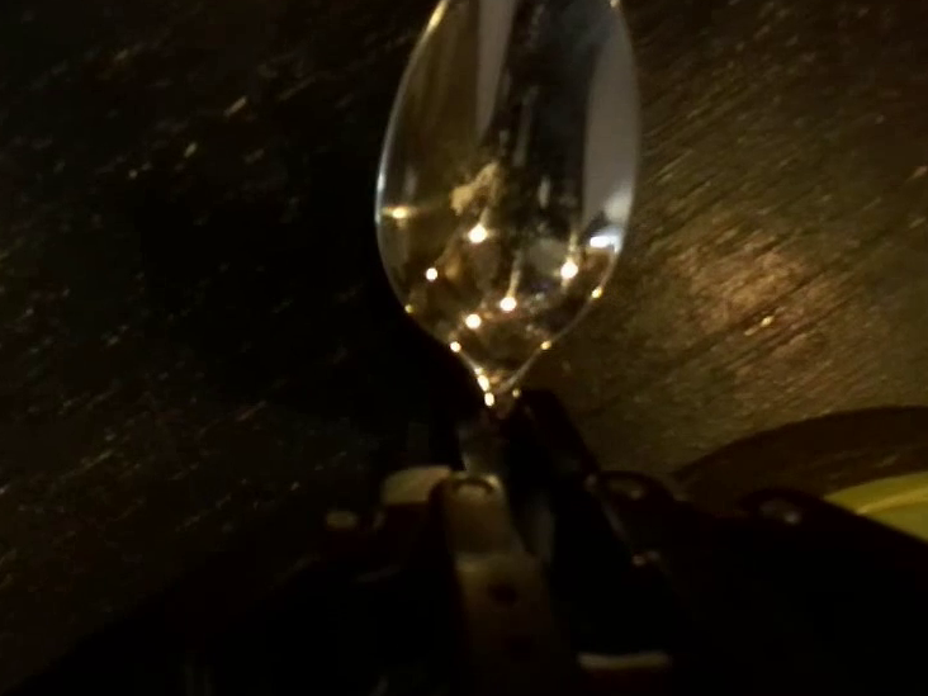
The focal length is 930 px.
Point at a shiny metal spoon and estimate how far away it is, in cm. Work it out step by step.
Location: (510, 143)
Endpoints: (385, 138), (631, 200)
Span in pixels = sqrt((631 - 385)^2 + (200 - 138)^2) = 254 px
Actual span: about 4.2 cm
Distance from the camera = focal length * actual span / span in pixels = 930 * 4.2 / 254 = 15.4 cm
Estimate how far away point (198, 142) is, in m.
0.175
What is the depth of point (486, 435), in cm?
14.9
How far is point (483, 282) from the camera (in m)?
0.158
